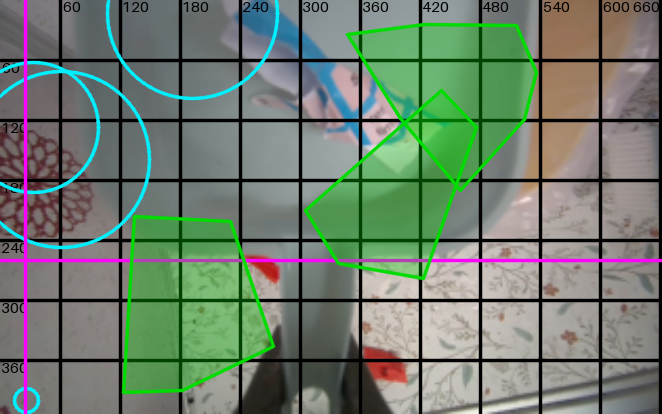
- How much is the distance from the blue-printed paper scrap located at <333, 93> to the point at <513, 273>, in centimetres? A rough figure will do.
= 44
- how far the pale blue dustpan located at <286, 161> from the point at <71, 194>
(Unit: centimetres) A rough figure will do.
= 54
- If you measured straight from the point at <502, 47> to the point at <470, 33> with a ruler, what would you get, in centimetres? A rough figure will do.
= 1
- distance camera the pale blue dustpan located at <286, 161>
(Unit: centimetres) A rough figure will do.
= 8
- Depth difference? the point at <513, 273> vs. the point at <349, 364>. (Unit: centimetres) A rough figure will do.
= 28
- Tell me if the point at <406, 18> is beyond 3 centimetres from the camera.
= yep
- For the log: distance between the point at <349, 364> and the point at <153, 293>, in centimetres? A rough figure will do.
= 58
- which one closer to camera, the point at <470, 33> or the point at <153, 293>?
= point at <470, 33>
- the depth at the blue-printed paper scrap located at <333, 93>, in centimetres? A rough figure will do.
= 7
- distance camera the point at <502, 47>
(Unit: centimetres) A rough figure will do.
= 7
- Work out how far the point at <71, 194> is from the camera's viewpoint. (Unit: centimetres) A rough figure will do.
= 42
